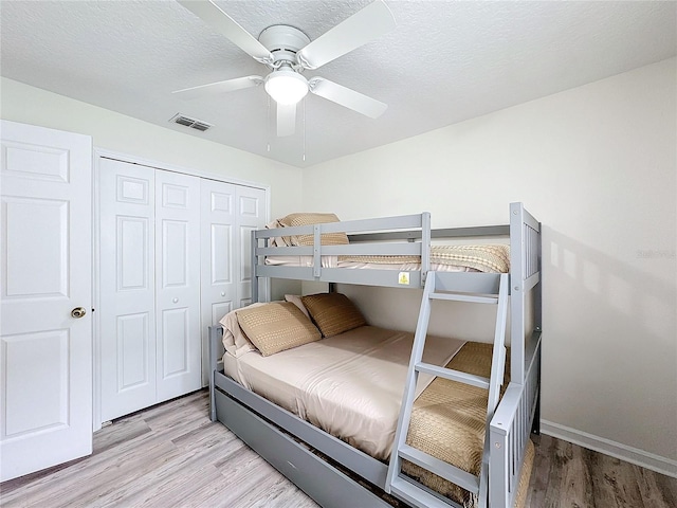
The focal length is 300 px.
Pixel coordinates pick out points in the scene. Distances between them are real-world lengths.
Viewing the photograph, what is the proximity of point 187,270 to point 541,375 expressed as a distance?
306 centimetres

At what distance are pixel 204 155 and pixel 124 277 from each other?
4.38ft

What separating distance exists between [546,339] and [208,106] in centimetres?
307

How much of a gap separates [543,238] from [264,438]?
235cm

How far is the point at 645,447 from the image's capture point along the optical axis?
6.00 ft

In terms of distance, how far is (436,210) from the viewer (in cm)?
271

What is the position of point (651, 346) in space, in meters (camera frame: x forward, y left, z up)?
(1.81, -1.90, -0.56)

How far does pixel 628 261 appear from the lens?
6.13 feet

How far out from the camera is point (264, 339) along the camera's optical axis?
2.19m

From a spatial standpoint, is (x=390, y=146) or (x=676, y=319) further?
(x=390, y=146)

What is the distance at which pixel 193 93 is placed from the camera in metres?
1.62

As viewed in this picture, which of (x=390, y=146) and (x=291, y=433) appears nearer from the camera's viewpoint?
(x=291, y=433)

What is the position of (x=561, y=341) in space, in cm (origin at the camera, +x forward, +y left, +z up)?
(212, -158, -62)

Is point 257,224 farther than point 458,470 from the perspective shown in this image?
Yes

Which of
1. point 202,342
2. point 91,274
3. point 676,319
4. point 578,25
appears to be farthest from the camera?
point 202,342

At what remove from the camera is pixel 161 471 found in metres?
1.85

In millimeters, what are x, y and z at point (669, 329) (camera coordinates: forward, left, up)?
(1763, -1954, -447)

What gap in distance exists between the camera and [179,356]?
2770mm

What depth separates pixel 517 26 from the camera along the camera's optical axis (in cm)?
148

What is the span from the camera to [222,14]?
3.53ft

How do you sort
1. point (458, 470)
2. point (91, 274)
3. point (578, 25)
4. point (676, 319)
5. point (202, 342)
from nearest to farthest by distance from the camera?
1. point (458, 470)
2. point (578, 25)
3. point (676, 319)
4. point (91, 274)
5. point (202, 342)

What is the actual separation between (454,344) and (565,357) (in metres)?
0.73

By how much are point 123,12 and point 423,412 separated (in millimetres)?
2317
